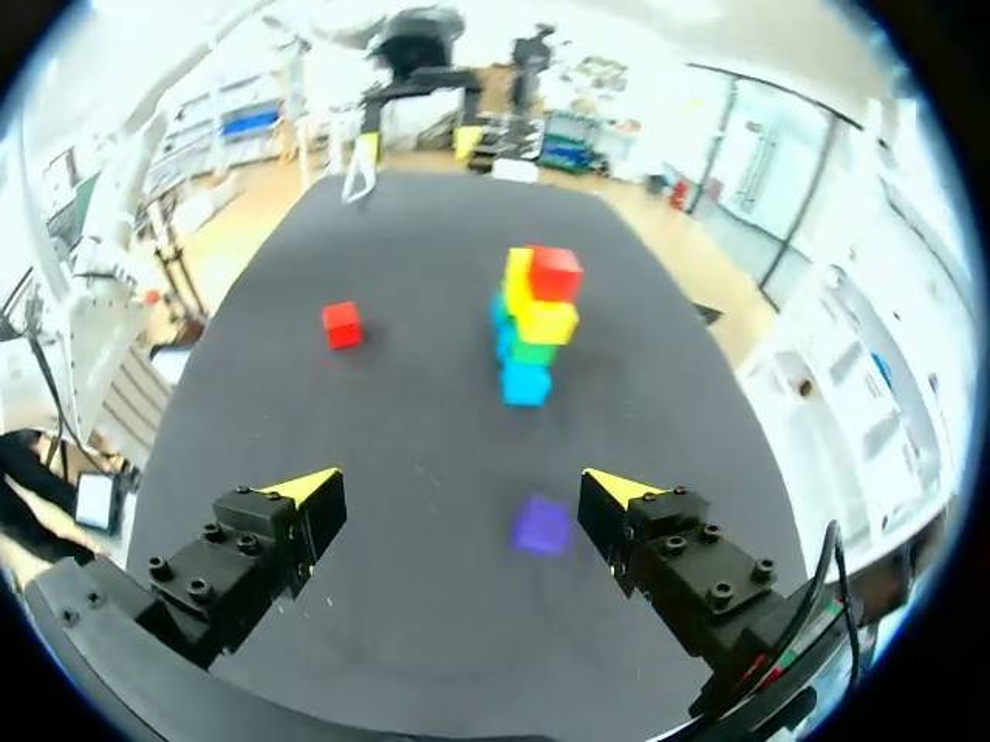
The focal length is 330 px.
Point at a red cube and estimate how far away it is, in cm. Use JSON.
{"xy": [342, 323], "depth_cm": 27.9}
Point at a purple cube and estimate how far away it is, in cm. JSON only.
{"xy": [542, 524], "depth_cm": 18.1}
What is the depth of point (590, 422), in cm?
27.0
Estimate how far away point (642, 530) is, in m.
0.066
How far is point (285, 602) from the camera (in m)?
0.143
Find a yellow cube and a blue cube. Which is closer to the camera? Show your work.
Yellow cube: at (548, 323), depth ≈ 23.1 cm
Blue cube: at (528, 382), depth ≈ 26.2 cm
Compare the depths: 23.1 < 26.2
Answer: yellow cube
